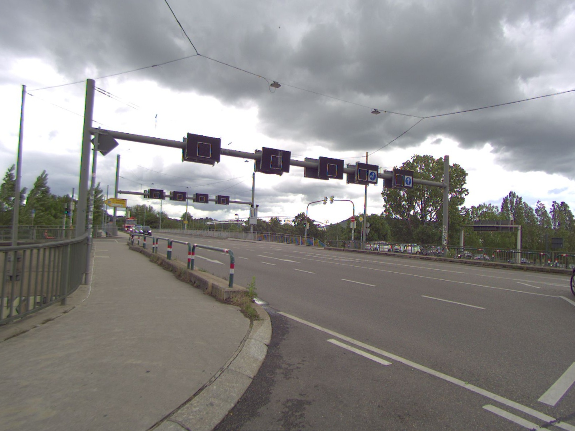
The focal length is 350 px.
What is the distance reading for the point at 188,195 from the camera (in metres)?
50.3

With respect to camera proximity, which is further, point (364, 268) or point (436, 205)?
point (436, 205)

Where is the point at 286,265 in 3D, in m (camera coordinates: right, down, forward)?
(-0.06, 1.83, 13.40)

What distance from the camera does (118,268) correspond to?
10030 mm

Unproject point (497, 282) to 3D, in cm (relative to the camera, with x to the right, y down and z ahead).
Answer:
(612, 188, 1041)

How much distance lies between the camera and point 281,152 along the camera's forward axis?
68.2 feet

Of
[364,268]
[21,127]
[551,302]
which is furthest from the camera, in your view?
[21,127]

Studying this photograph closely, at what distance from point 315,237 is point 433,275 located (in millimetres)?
45439

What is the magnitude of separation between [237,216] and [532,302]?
176 ft

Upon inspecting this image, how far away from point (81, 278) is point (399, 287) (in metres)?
7.39

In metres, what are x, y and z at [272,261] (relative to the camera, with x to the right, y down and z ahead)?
(-0.63, 1.87, 15.00)

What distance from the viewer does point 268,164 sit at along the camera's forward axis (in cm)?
2026

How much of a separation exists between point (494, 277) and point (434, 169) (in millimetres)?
62457

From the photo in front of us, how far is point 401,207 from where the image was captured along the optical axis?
72.3m

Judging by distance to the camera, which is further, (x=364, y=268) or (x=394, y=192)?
(x=394, y=192)

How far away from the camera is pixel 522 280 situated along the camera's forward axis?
1121 cm

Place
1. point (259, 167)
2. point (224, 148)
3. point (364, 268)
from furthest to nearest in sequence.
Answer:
1. point (259, 167)
2. point (224, 148)
3. point (364, 268)

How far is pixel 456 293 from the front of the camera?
827 cm

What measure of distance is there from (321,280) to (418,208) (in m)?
68.5

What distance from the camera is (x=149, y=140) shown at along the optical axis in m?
17.6

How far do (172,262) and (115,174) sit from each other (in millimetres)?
40513

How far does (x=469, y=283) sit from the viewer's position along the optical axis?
996cm

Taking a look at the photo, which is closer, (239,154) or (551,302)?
(551,302)
